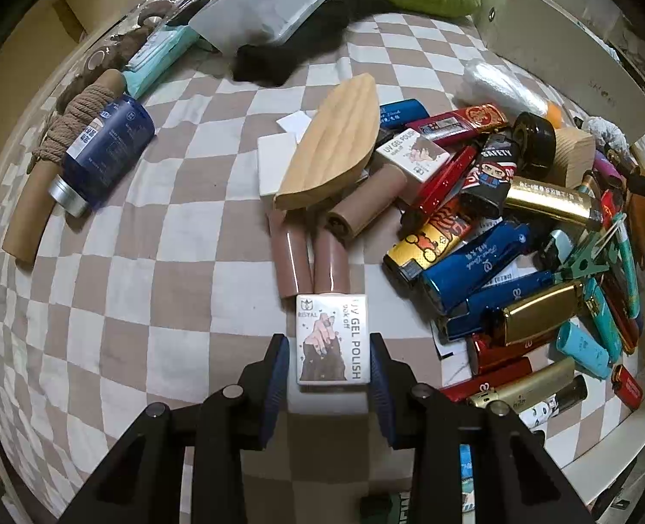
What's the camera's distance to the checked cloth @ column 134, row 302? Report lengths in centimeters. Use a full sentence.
The checked cloth @ column 134, row 302 lies at roughly 12.1 cm from the camera.
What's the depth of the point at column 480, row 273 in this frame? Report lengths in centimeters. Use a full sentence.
In camera coordinates, the point at column 480, row 273 has a depth of 10.8 cm.
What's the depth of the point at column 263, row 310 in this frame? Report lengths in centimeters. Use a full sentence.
By my estimate, the point at column 263, row 310 is 12.4 cm from the camera.
